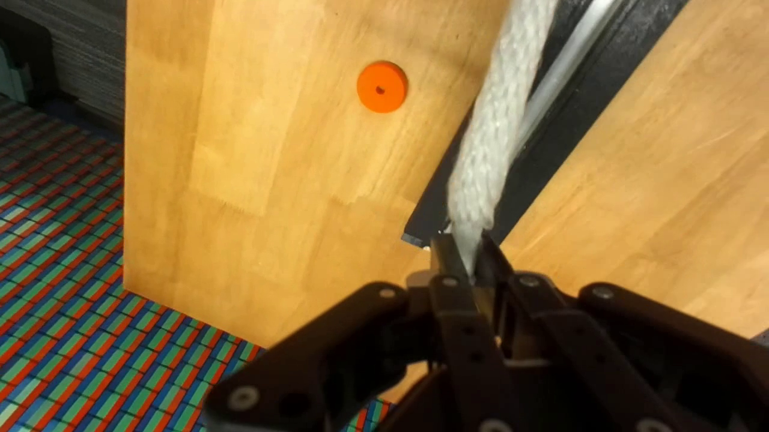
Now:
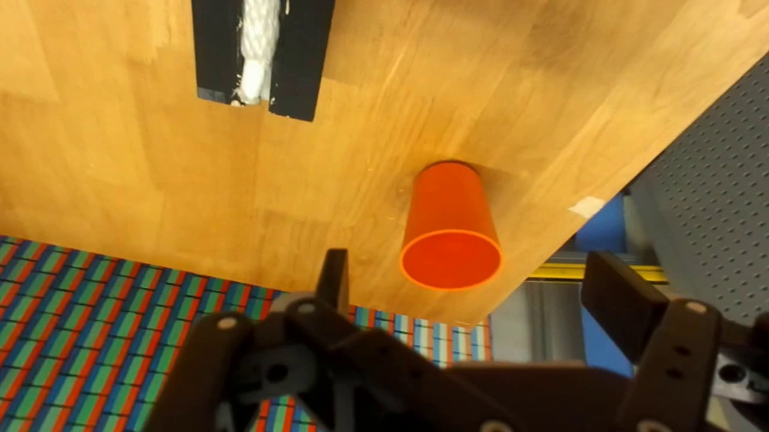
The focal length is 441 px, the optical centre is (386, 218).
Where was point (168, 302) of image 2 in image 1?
hidden
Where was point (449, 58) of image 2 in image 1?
[581, 242]
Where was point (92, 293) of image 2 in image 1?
[172, 356]
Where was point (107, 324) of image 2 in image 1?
[180, 390]
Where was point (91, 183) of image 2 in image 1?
[250, 276]
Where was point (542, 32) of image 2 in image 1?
[661, 238]
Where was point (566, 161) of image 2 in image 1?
hidden
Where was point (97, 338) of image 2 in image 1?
[169, 401]
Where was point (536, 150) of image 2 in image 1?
hidden
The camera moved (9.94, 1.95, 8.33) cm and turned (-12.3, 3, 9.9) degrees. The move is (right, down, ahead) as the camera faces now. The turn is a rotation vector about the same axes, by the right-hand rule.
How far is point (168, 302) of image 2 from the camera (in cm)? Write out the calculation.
In image 1: hidden, so can't triangulate
Depth by eye ≈ 77.3 cm
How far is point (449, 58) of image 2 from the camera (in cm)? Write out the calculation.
In image 1: (581, 242)
Lens distortion: small
Corrected for the turn = (581, 242) rotated by (12.3, -3, -9.9) degrees = (551, 116)
Disparity in x = 551 − 449 = 102 px
Pixels from centre = 551 − 386 = 165 px
Depth = (focal length × move right − pixels from centre × move ahead) / disparity = (441 × 9.94 − 165 × 8.33) / 102 = (4383.54 − 1374.45) / 102 = 3009.09 / 102 = 29.5 cm
